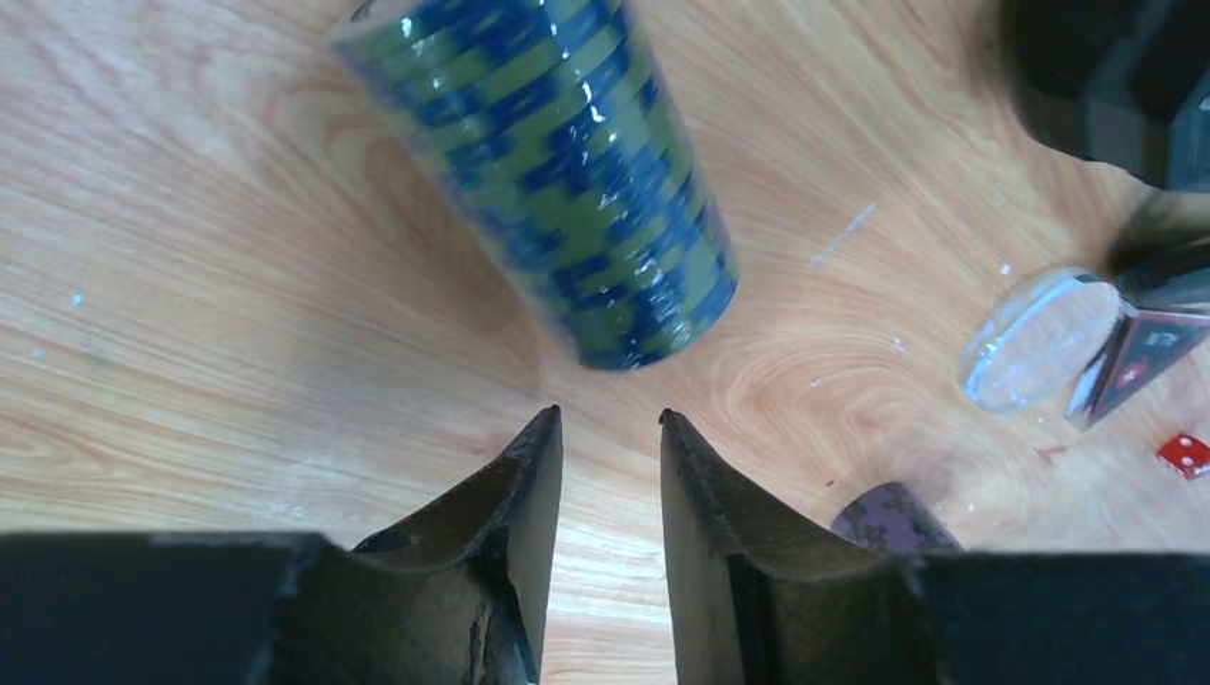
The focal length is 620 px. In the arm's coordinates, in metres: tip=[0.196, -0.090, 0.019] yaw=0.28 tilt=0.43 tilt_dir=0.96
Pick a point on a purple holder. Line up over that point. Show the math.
Purple holder: at (883, 521)
Where the gripper would land: (591, 383)
Gap right in the picture ≈ 0.115 m
Gap up in the picture ≈ -0.090 m
Picture right, in the arm's axes = (cos(yaw), sin(yaw)) = (cos(0.28), sin(0.28)) = (0.961, 0.276)
Picture up, in the arm's axes = (-sin(yaw), cos(yaw)) = (-0.276, 0.961)
Move = gap right * picture right + gap up * picture up = 0.115 * (0.961, 0.276) + (-0.090) * (-0.276, 0.961) = (0.135, -0.055) m
Goal = tip + move = (0.196, -0.090) + (0.135, -0.055) = (0.331, -0.145) m
Length of the move = sqrt(0.135^2 + (-0.055)^2) = 0.146 m
Lined up before moving (within 0.02 m)? 0.146 >= 0.02, so no
